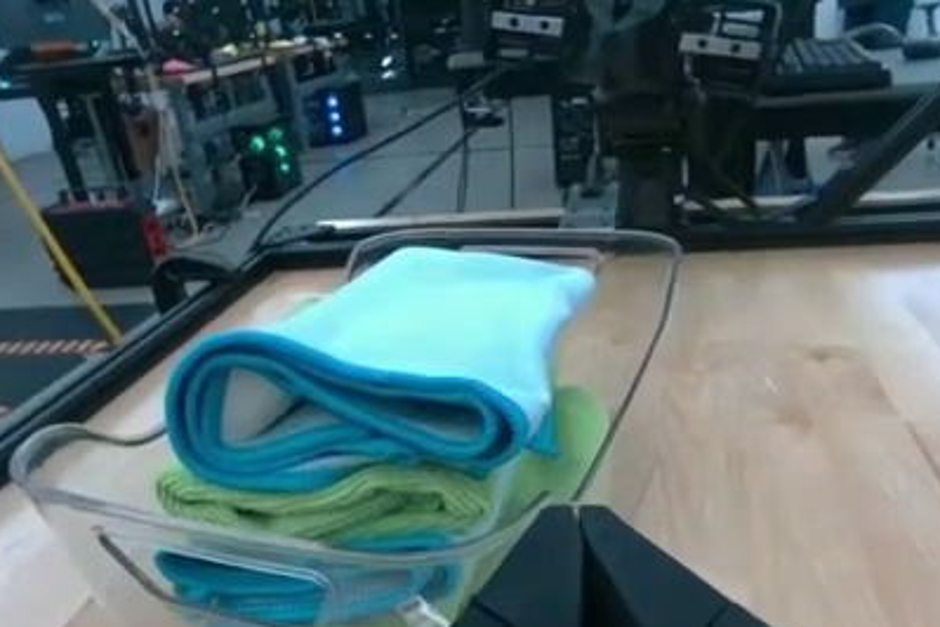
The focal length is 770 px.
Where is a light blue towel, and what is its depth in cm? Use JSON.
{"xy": [399, 373], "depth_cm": 19.7}
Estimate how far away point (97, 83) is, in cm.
355.4
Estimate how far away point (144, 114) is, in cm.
373.8
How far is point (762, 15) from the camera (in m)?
0.463
